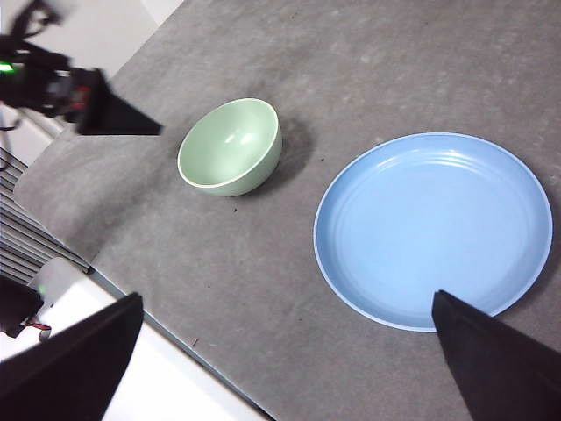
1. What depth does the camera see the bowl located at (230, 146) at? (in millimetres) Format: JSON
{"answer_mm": 537}
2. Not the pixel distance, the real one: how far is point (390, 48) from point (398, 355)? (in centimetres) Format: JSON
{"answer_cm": 39.1}
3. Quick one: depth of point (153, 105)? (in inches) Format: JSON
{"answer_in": 27.1}
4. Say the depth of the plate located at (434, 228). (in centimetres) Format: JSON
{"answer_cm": 36.9}
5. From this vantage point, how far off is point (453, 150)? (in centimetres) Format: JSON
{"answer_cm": 39.2}
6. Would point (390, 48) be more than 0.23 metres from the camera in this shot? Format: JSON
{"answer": true}
